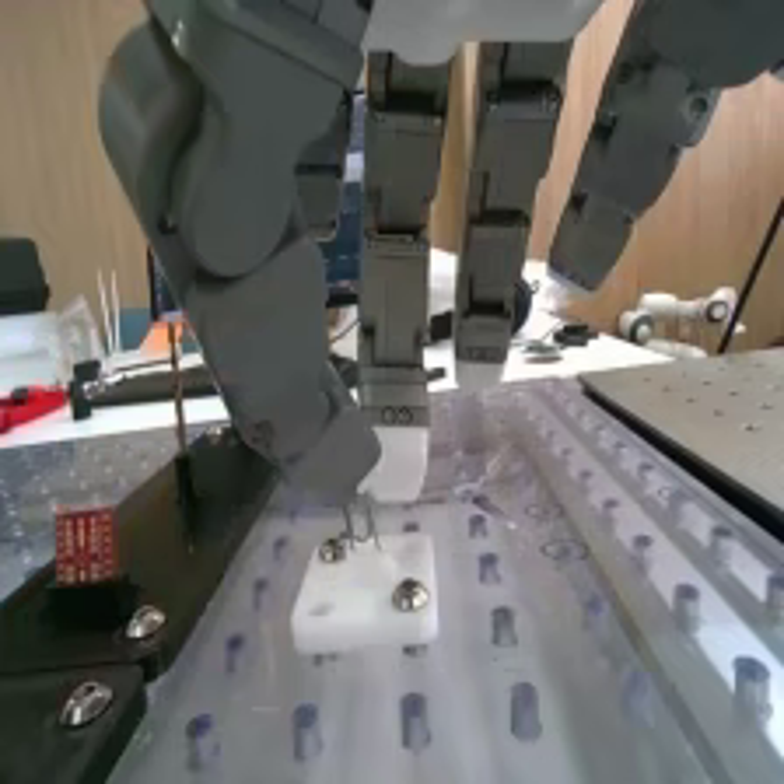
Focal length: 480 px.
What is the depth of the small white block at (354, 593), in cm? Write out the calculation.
True size ≈ 3.9 cm
Edge pixels: (300, 597), (437, 589)
Apparent size = √((437 − 300)² + (597 − 589)²) = 137 px
Distance = focal length × true size / apparent size = 480 × 3.9 / 137 = 13.7 cm
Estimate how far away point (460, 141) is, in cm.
250.9
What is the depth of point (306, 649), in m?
0.13
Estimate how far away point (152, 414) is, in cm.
75.0
